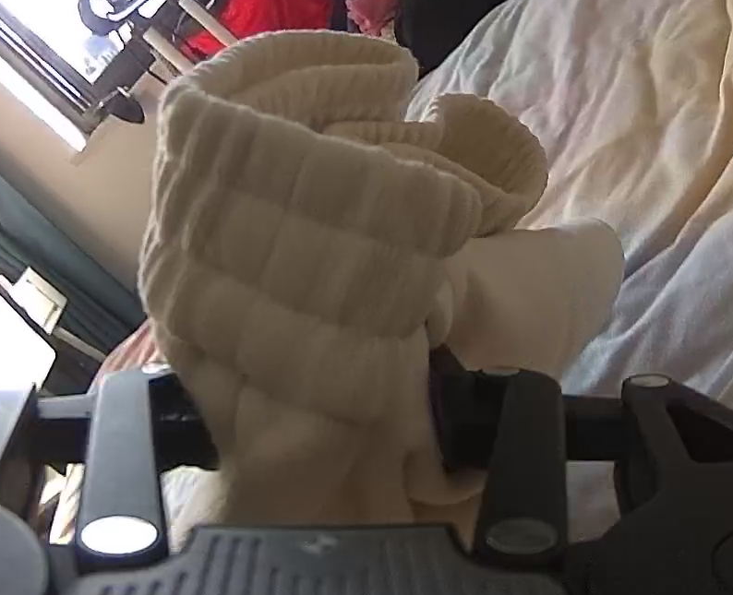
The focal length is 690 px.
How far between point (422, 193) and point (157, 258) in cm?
4.2

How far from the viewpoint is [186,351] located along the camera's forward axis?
0.105 m

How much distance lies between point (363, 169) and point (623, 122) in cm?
41.5

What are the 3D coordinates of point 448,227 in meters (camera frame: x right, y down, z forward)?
(0.012, -0.010, 0.096)

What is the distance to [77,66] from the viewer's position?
1.855 m

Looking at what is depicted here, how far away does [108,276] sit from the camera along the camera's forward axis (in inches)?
80.54

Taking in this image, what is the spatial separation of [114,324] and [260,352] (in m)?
2.151

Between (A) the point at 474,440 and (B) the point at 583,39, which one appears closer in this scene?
(A) the point at 474,440

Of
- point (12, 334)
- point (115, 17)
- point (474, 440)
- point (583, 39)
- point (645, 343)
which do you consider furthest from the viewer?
point (12, 334)

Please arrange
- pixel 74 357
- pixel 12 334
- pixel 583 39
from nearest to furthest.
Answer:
pixel 583 39, pixel 12 334, pixel 74 357

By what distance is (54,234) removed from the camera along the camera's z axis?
194.1 cm

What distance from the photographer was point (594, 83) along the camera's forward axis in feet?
1.664

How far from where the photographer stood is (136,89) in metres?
1.789

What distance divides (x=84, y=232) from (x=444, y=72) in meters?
1.628

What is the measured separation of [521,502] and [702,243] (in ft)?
1.031

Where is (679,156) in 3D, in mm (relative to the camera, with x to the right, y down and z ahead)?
(198, -82, 394)

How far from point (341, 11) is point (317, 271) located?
1509mm

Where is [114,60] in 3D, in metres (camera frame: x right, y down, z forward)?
(-0.724, -0.666, 1.794)

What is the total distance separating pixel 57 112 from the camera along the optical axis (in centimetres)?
185.7

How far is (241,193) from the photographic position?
97 mm

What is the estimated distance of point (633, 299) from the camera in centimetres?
35.1

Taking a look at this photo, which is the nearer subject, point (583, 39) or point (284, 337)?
point (284, 337)

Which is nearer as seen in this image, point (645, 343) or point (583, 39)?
point (645, 343)
